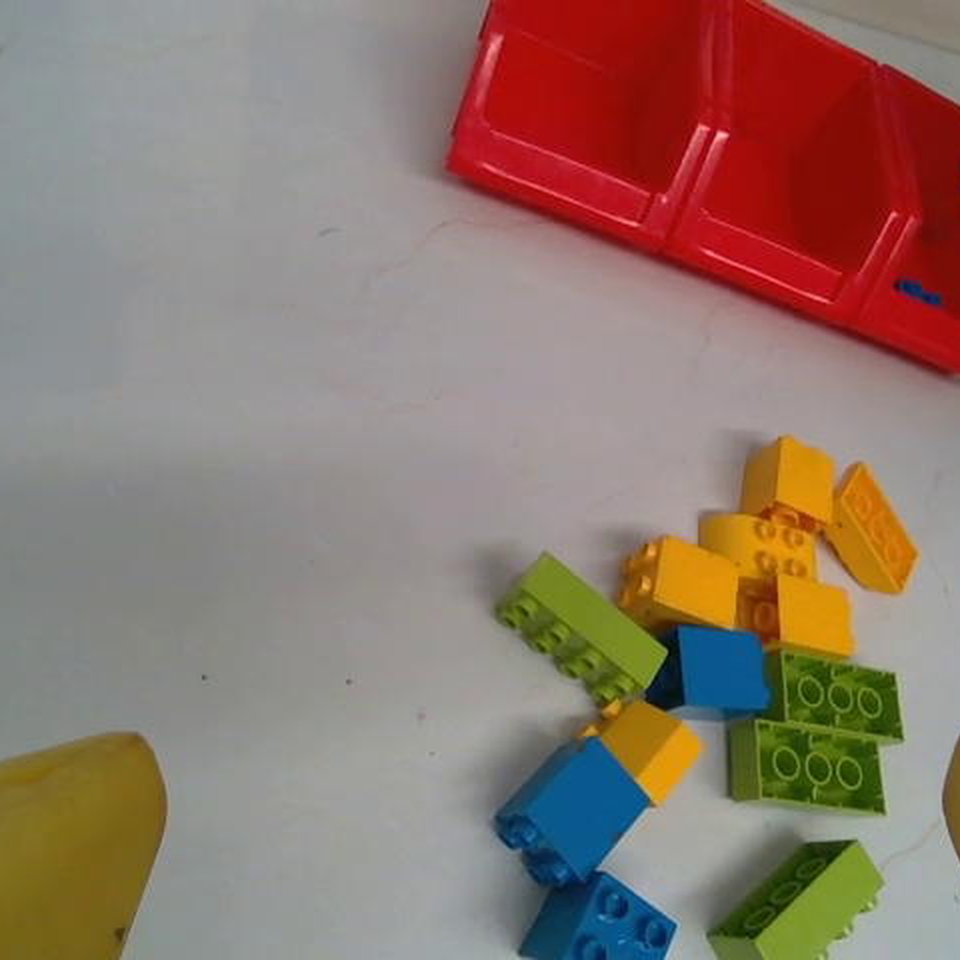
Operator: Is the gripper going to be short of the lime green lego at <567, 621> even after moving 120 millimetres in the direction it points?
Robot: Yep.
Operator: How far does the TCP still need to travel forward to reach the level of the blue brick at <575, 809>? (Unit: millimeters) Leave out the unit.
Robot: 125
Operator: how far sideways is the blue brick at <575, 809> from the tool tip
(Unit: millimeters)
Robot: 10 right
